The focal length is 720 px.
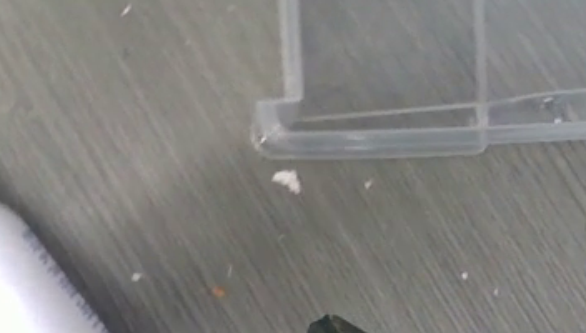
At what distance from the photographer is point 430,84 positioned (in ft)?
0.865

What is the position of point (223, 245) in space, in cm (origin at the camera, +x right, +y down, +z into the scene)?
(-2.5, 2.8, 25.4)

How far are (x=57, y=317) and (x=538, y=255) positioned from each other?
16.2 cm

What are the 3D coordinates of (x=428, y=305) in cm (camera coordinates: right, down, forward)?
(4.5, 4.8, 26.0)

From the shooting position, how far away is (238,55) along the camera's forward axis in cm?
25.8

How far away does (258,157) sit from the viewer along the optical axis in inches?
10.12

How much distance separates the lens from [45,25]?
0.252m

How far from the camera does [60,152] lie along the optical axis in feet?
0.822

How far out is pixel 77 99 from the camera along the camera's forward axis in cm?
25.2

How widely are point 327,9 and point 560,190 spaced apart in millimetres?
99

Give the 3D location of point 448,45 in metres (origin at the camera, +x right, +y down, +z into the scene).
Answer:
(0.050, -0.040, 0.265)

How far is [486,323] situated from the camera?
10.29 inches

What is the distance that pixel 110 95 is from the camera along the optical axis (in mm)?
253

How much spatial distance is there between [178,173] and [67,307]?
6.3 centimetres

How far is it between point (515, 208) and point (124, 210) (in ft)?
0.435

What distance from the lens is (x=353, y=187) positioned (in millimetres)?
260

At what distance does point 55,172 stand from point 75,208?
0.015 m
